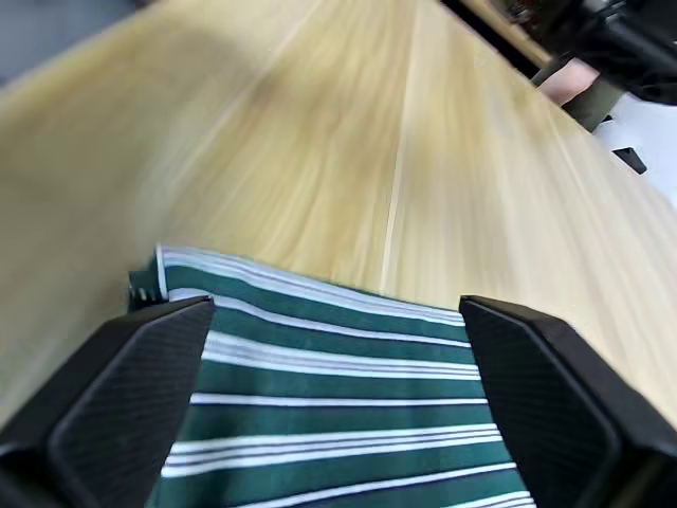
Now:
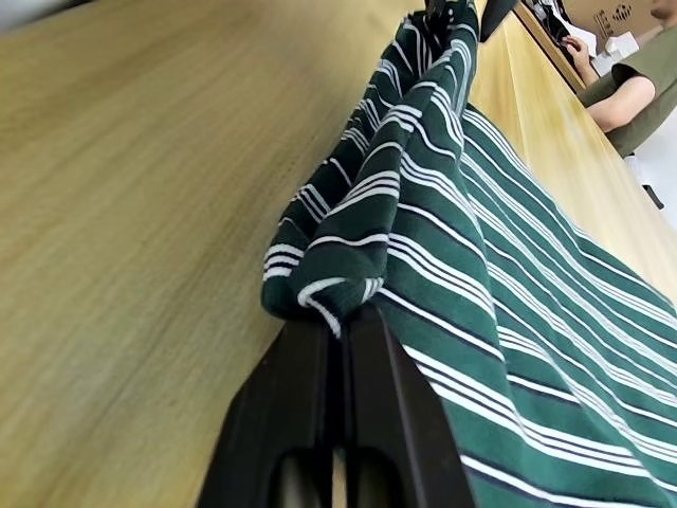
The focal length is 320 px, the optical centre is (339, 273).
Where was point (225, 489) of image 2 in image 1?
on the gripper
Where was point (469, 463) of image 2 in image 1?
out of view
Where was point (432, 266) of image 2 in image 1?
hidden
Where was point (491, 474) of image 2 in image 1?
out of view
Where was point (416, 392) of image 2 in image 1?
on the gripper
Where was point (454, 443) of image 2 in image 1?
on the gripper
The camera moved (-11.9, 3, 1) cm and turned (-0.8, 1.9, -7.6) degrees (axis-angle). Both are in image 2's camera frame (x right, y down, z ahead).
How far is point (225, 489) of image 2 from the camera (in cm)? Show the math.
In image 1: it moves with the camera, so can't triangulate
Estimated depth ≈ 5.1 cm
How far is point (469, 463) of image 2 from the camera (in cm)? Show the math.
In image 1: out of view, so can't triangulate
Estimated depth ≈ 9.5 cm
